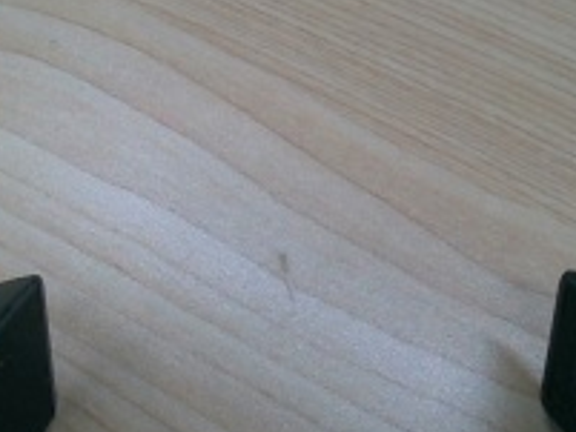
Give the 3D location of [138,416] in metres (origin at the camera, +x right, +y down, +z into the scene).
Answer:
(-0.024, 0.032, 0.096)

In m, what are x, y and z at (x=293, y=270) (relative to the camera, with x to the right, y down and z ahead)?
(0.001, 0.010, 0.113)

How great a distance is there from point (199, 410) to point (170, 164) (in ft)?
0.165

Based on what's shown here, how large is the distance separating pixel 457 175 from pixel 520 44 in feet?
0.141

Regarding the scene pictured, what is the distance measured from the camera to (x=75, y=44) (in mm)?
141

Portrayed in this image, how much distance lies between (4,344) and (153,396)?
34mm

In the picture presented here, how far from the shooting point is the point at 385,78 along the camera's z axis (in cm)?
14.1

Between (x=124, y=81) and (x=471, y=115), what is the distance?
0.245 ft

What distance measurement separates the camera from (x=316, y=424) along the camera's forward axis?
0.321 ft

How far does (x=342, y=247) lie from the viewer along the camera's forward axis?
0.382ft

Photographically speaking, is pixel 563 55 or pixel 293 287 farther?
pixel 563 55

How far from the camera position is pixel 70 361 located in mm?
101

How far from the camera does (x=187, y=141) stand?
128 millimetres

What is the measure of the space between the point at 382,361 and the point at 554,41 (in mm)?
91

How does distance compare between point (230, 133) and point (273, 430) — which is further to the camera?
point (230, 133)

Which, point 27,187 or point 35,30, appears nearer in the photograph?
point 27,187

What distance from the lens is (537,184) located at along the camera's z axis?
12.7 centimetres

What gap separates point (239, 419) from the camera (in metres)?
0.097

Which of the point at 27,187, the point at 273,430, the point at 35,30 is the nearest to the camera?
the point at 273,430

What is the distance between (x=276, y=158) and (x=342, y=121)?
0.056ft

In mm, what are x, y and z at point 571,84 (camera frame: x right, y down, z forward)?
(62, -29, 143)

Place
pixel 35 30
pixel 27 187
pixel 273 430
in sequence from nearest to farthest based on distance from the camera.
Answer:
pixel 273 430 → pixel 27 187 → pixel 35 30

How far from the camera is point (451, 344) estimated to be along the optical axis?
4.22 inches
